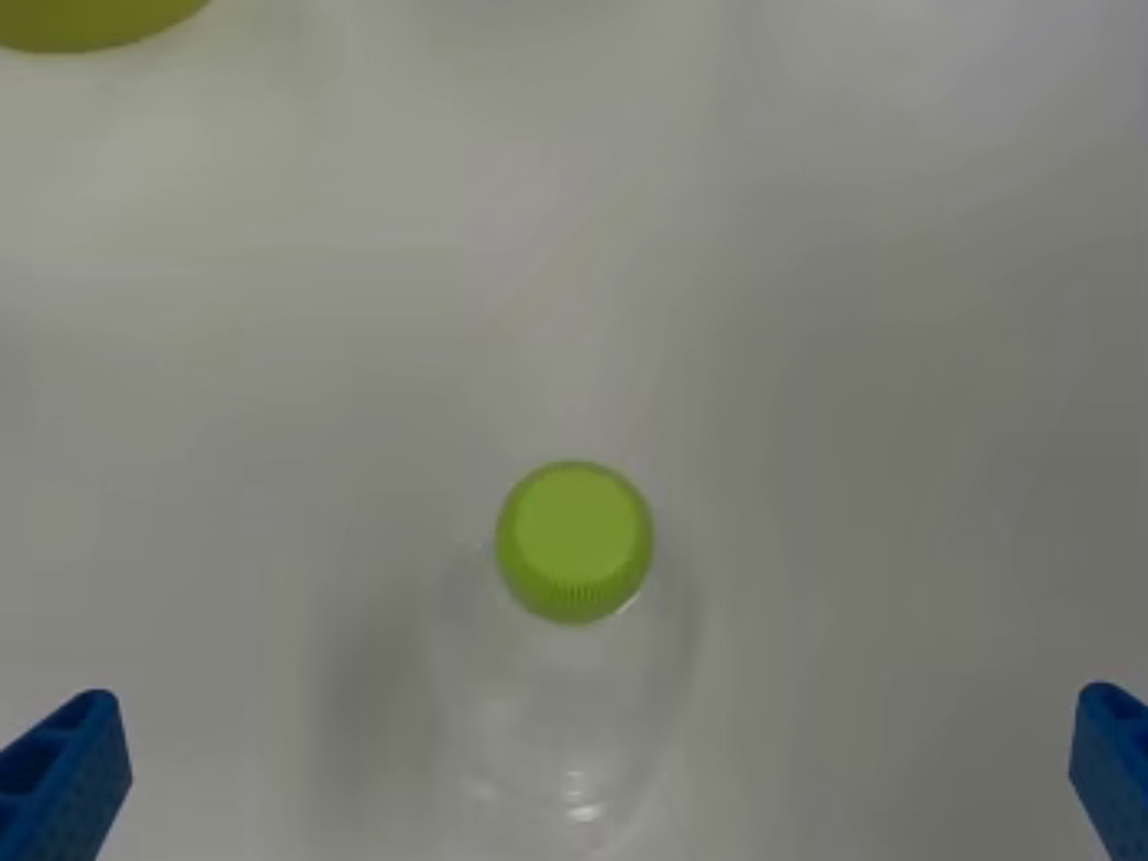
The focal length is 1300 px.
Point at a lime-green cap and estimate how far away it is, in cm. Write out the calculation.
Location: (575, 539)
Endpoints: (574, 463), (574, 625)
Size in pixels = 625 − 463 = 162 px
Actual size ≈ 3.2 cm
Distance = focal length × actual size / size in pixels = 1300 × 3.2 / 162 = 25.7 cm
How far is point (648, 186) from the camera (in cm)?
55.7
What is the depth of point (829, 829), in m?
0.424
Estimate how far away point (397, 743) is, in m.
0.429
